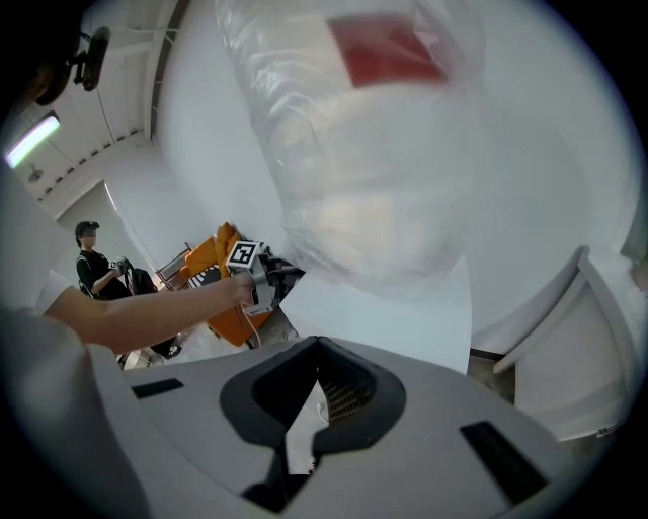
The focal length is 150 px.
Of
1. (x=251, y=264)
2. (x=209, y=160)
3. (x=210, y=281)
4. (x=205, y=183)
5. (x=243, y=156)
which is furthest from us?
(x=210, y=281)

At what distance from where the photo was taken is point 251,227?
1103 mm

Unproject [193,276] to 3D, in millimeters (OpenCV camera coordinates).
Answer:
(-1724, 203, 1698)

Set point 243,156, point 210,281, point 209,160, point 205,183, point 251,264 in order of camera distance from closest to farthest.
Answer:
1. point 251,264
2. point 243,156
3. point 209,160
4. point 205,183
5. point 210,281

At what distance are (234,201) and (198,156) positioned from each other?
1.852ft

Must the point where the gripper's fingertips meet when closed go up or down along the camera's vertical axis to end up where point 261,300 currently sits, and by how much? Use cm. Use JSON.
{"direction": "down", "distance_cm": 3.0}

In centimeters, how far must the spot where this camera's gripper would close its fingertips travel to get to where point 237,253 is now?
28.8

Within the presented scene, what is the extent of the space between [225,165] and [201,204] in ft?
2.940

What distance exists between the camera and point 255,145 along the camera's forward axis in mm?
612

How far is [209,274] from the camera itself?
157.6 centimetres

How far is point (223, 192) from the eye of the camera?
3.350 feet

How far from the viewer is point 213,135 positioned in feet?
2.293

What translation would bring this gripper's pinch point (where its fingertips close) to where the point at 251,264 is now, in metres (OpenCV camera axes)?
(-0.143, -0.047, 0.200)

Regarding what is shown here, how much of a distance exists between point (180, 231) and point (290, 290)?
9.550 ft

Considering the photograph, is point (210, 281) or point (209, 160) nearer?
point (209, 160)

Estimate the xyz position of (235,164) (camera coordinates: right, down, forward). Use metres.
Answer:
(-0.532, -0.588, 0.773)

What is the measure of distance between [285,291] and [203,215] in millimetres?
1933

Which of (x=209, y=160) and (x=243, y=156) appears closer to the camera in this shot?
(x=243, y=156)

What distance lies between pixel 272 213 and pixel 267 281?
674 millimetres

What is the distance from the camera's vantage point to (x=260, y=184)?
77.2 centimetres

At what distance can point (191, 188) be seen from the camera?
1.318 m

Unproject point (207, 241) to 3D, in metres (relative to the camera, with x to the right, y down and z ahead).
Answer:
(-1.585, -0.265, 1.808)

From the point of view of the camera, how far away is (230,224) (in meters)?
1.273

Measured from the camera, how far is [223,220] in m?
1.310

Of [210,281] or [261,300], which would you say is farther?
[210,281]

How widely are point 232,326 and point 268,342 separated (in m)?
0.347
